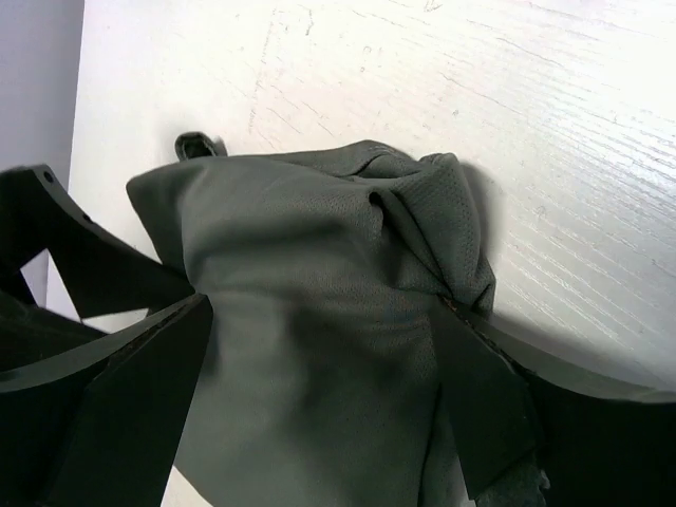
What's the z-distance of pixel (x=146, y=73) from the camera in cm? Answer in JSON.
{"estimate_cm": 33.4}

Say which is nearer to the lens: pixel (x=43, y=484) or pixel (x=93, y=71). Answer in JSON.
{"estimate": "pixel (x=43, y=484)"}

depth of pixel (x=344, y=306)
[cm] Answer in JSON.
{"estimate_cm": 16.8}

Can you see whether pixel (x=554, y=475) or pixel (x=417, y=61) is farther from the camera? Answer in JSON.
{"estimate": "pixel (x=417, y=61)"}

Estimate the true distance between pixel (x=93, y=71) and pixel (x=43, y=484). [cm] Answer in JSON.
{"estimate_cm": 49.1}

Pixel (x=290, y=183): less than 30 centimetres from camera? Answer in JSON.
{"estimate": true}

